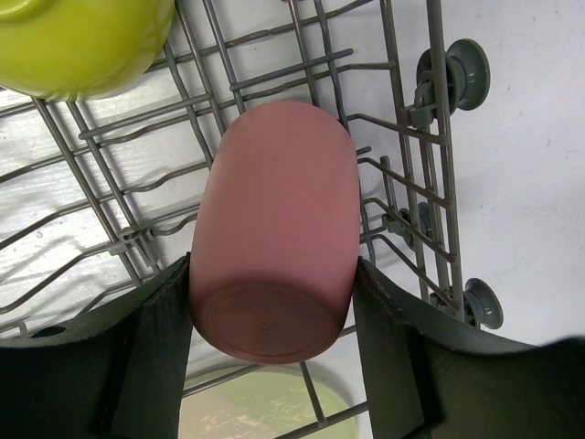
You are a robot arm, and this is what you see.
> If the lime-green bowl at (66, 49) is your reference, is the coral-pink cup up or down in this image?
Down.
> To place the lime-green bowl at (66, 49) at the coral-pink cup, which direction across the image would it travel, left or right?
Right.
